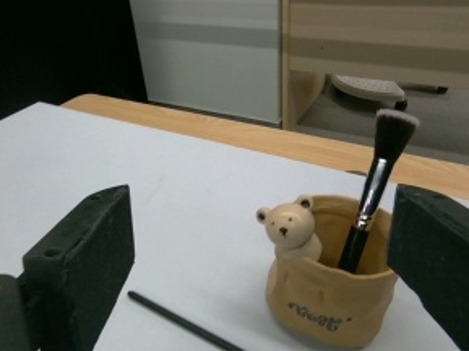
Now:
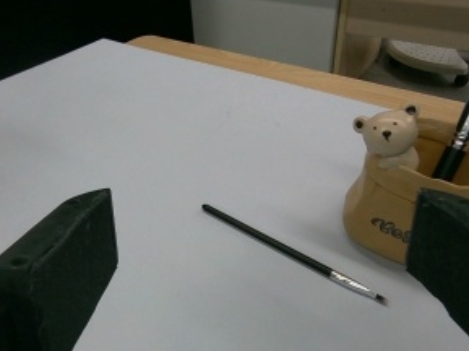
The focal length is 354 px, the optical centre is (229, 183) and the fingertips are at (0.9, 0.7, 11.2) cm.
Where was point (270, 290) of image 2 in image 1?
out of view
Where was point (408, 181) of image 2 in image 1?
[311, 271]
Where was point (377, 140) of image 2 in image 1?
[277, 235]
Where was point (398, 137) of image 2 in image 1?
[295, 232]
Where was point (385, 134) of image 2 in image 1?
[282, 230]
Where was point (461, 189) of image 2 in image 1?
[358, 279]
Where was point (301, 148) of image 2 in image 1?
[230, 217]
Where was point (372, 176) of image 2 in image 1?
[281, 264]
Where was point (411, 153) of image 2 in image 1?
[312, 242]
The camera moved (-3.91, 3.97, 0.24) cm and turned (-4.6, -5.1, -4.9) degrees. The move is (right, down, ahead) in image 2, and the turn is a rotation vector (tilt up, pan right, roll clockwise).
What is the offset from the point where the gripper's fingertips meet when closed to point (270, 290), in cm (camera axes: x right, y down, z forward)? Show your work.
In image 1: out of view, so can't triangulate
Depth ≈ 23.0 cm
Right of the camera = (x − centre x) × depth / focal length = (270 − 229) × 23.0 / 354 = 2.7 cm
Down from the camera = (y − centre y) × depth / focal length = (290 − 183) × 23.0 / 354 = 7.0 cm
From the fingertips = (right, down, depth) − fingertips = (2.7, 7.0, 23.0) − (0.9, 0.7, 11.2) = (1.8, 6.3, 11.8) cm
Between the fingers? no
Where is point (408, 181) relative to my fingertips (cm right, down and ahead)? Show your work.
In image 1: (311, 271)
Lens distortion: small
With the camera's turn undone = (311, 271) rotated by (4.6, 5.1, 4.9) degrees = (336, 251)
Parallax in x = 336 − 408 = -72 px
Pixels from centre = 336 − 229 = 107 px
Depth = (focal length × move right − pixels from centre × move ahead) / parallax = (354 × (-3.91) − 107 × 0.24) / (-72) = (-1384.14 − 25.68) / (-72) = -1409.82 / (-72) = 19.6 cm
Right of the camera = (x − centre x) × depth / focal length = (408 − 229) × 19.6 / 354 = 9.9 cm
Down from the camera = (y − centre y) × depth / focal length = (181 − 183) × 19.6 / 354 = -0.1 cm
From the fingertips = (right, down, depth) − fingertips = (9.9, -0.1, 19.6) − (0.9, 0.7, 11.2) = (9.0, -0.8, 8.4) cm
Between the fingers? no
